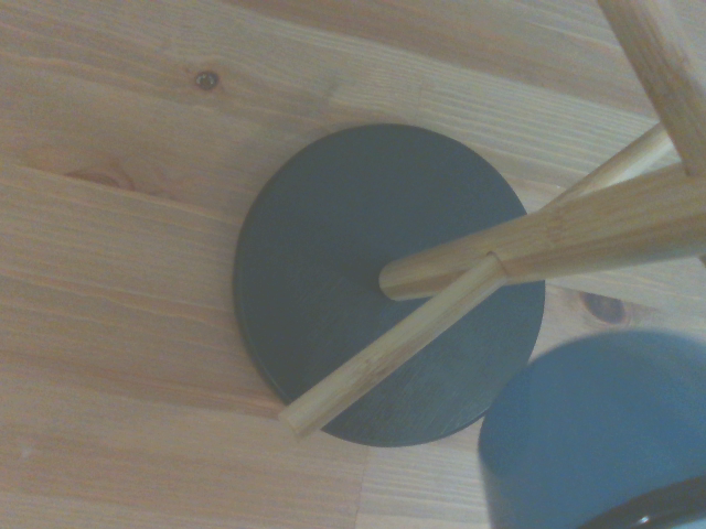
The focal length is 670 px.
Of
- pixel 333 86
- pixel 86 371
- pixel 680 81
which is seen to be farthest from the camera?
pixel 333 86

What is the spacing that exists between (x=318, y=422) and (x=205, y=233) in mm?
170

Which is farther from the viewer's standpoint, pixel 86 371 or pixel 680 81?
pixel 86 371

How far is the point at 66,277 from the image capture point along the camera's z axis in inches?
11.85

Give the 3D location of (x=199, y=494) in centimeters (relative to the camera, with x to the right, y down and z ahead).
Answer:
(-6.9, 10.4, 30.4)

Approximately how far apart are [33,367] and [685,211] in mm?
269

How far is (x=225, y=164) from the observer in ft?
1.06

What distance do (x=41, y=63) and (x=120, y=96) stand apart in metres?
0.04

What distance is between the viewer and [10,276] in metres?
0.30

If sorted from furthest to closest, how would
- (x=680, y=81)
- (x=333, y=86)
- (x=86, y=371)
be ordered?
(x=333, y=86)
(x=86, y=371)
(x=680, y=81)

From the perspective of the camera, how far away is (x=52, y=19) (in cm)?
31.1

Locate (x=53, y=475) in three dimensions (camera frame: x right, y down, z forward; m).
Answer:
(-0.129, 0.091, 0.292)

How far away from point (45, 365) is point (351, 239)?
14.6 centimetres

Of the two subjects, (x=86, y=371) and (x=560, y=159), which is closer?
(x=86, y=371)

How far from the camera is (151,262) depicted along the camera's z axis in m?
0.31

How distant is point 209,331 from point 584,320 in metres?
0.20

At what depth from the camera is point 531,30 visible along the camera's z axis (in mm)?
369

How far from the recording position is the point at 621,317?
1.194ft

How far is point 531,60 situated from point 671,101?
26.5 cm

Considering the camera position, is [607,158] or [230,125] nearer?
[230,125]

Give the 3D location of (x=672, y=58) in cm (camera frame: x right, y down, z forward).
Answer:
(5.5, -3.6, 11.7)

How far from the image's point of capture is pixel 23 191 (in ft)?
0.99

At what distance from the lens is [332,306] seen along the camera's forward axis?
31.0cm
